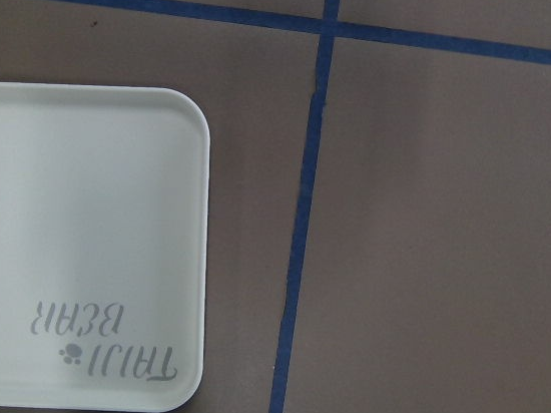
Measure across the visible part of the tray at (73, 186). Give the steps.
Real span ≈ 22.6 cm
Edges: (64, 407), (74, 85)
Span in pixels = √((74 - 64)² + (407 - 85)²) = 322 px
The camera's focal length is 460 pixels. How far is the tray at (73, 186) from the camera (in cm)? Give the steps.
Depth = focal length · real span / span in pixels = 460 · 22.6 / 322 = 32.3 cm
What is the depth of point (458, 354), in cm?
33.8
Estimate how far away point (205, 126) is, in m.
0.32
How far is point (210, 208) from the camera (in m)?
0.33
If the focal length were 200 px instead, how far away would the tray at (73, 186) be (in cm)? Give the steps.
Depth = focal length · real span / span in pixels = 200 · 22.6 / 322 = 14.0 cm
